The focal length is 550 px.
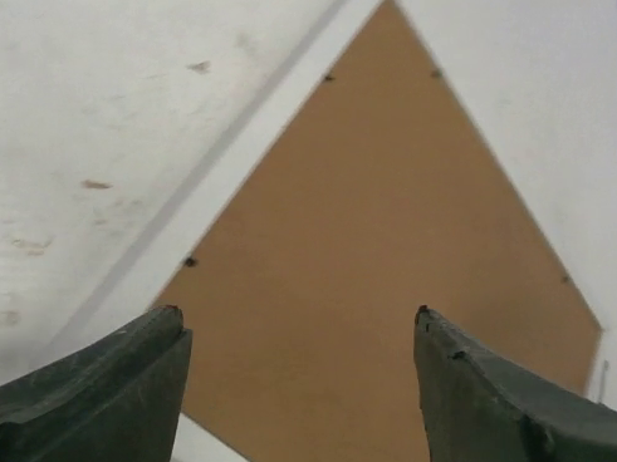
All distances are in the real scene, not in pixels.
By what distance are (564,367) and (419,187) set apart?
255 millimetres

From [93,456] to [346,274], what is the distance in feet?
0.83

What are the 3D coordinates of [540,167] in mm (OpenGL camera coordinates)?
(237, 64, -552)

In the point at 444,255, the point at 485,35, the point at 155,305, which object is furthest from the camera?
the point at 485,35

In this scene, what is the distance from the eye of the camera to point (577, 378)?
51.7 cm

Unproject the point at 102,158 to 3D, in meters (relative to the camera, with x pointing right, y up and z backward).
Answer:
(-0.100, 0.035, -0.268)

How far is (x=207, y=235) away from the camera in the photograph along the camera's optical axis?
0.912ft

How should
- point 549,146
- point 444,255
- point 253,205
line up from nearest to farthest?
point 253,205 → point 444,255 → point 549,146

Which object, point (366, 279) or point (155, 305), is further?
point (366, 279)

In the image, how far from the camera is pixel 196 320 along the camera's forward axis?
0.27 m

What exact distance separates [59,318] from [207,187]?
9.6cm

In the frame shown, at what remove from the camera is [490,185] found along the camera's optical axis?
45.2 cm

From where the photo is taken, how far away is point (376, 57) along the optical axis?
38.1cm

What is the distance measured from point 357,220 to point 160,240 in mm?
128

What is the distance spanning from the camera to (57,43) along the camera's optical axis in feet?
0.85

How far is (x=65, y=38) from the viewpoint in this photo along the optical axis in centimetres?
26.3

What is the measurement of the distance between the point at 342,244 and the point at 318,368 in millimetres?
77

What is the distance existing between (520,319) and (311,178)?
0.25m

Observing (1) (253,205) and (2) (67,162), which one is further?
(1) (253,205)

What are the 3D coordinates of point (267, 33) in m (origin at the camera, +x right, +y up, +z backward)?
(-0.026, 0.122, -0.342)

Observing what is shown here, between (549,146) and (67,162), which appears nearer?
(67,162)

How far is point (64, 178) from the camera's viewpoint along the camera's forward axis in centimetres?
25.5

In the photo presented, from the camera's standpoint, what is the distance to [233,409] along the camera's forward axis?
275mm
